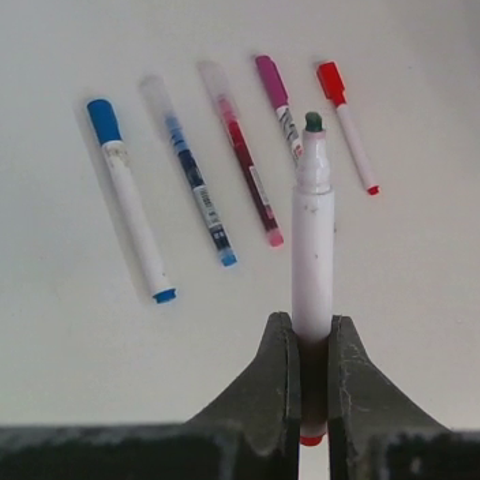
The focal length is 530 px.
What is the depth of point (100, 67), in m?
0.370
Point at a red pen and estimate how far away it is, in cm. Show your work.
Pixel: (214, 79)
Edge pixels: (207, 62), (282, 243)
Size in the image = sqrt((282 - 207)**2 + (243 - 62)**2) = 196 px
True size ~ 14.6 cm
Distance from the camera = focal length * true size / size in the image = 530 * 14.6 / 196 = 39.5 cm
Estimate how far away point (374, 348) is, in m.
0.376
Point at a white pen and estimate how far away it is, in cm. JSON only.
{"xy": [311, 195], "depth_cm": 10.8}
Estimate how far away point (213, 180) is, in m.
0.372
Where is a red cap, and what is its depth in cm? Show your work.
Pixel: (330, 77)
Edge pixels: (323, 62), (340, 104)
Size in the image = sqrt((340 - 323)**2 + (104 - 62)**2) = 45 px
True size ~ 3.4 cm
Distance from the camera = focal length * true size / size in the image = 530 * 3.4 / 45 = 40.0 cm
